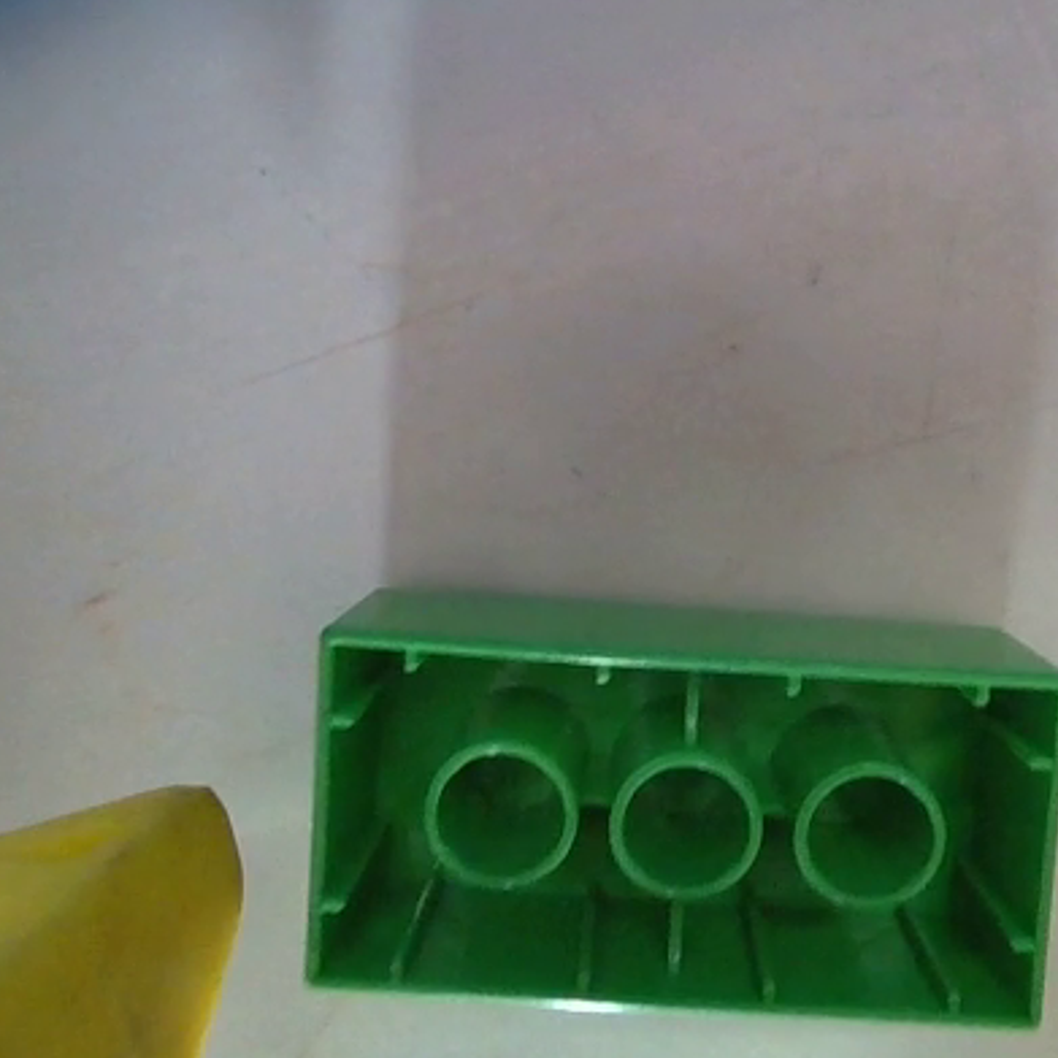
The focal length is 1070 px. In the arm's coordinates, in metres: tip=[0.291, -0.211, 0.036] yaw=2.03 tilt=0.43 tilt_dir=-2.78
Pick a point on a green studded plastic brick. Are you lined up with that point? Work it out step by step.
Green studded plastic brick: pixel (683, 813)
Spot straight below the gripper: (673, 835)
Error right in the picture ≈ 0.001 m
Error up in the picture ≈ 0.000 m
Picture right, in the arm's axes = (cos(yaw), sin(yaw)) = (cos(2.03), sin(2.03)) = (-0.443, 0.896)
Picture up, in the arm's axes = (-sin(yaw), cos(yaw)) = (-0.896, -0.443)
Move = error right * picture right + error up * picture up = 0.001 * (-0.443, 0.896) + 0.000 * (-0.896, -0.443) = (0.000, 0.001) m
Goal = tip + move = (0.291, -0.211) + (0.000, 0.001) = (0.291, -0.210) m
Distance to move = sqrt(0.000^2 + 0.001^2) = 0.001 m
Lined up (within 0.02 m)? 0.001 < 0.02, so yes
